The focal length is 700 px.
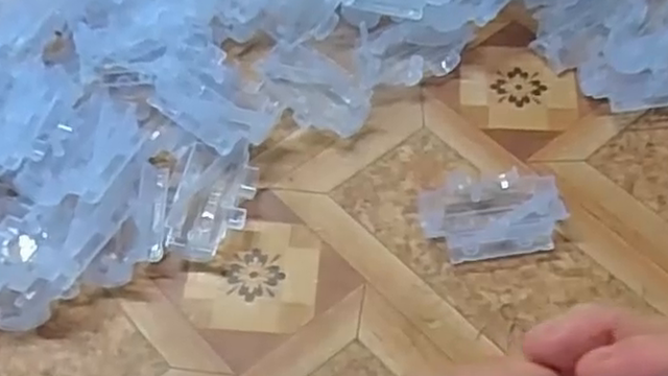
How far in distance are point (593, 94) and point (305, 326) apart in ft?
0.67

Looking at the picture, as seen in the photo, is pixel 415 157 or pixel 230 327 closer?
pixel 230 327

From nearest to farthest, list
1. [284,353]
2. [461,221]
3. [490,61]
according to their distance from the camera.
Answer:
[284,353], [461,221], [490,61]

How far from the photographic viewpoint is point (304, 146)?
1.268 ft

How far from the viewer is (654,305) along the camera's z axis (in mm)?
332

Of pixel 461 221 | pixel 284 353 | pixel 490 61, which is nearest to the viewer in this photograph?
pixel 284 353

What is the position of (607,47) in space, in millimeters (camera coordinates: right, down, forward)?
(151, -78, 388)

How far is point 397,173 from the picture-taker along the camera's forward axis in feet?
1.22

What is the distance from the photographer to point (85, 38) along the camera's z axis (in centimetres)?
38.1

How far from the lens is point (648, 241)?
1.148 feet

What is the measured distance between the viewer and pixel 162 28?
1.257 ft

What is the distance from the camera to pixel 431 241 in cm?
35.1

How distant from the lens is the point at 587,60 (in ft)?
1.30

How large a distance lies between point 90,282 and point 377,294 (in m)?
0.14

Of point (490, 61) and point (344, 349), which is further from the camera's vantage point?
point (490, 61)

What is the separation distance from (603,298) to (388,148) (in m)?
0.13

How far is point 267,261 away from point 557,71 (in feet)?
0.65

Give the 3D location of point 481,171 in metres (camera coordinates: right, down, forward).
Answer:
(0.078, -0.009, 0.370)

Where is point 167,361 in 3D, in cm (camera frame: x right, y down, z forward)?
(-7.7, 8.1, 32.7)

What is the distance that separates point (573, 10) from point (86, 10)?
0.899 ft

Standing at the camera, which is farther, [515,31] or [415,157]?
[515,31]

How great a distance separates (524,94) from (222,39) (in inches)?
6.95

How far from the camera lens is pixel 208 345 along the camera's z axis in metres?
0.33
